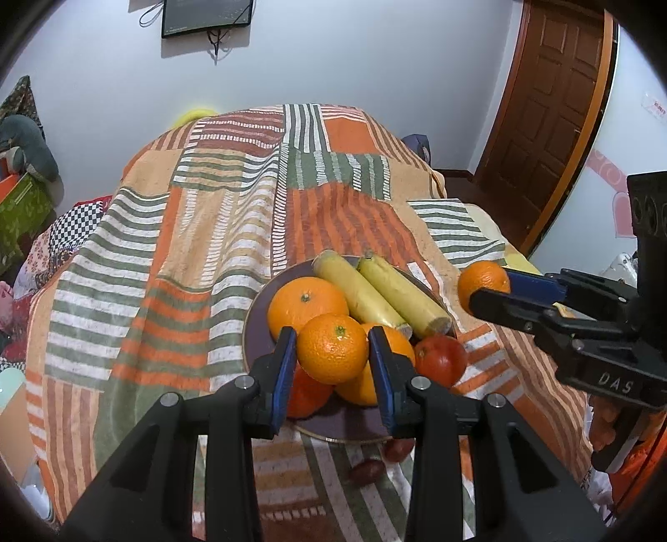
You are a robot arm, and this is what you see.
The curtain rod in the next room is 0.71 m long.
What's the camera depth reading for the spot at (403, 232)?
The spot at (403, 232) sits about 34.0 cm away.
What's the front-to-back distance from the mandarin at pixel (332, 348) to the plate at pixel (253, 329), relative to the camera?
About 10.9 cm further away.
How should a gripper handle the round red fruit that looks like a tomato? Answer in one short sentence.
Grip it gently around its sides so that it doesn't get squashed or bruised.
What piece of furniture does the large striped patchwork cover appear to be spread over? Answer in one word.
Bed
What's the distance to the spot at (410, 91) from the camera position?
Approximately 126.4 cm.
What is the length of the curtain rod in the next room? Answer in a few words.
0.71 m
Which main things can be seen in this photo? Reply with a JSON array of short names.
["oranges", "tomato-like red fruit", "pale yellow-green cylindrical pieces", "small dark red fruits", "plate", "striped patchwork cover", "gripper", "door", "wall"]
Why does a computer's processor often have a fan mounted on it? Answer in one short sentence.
The fan carries heat away so that the processor doesn't overheat.
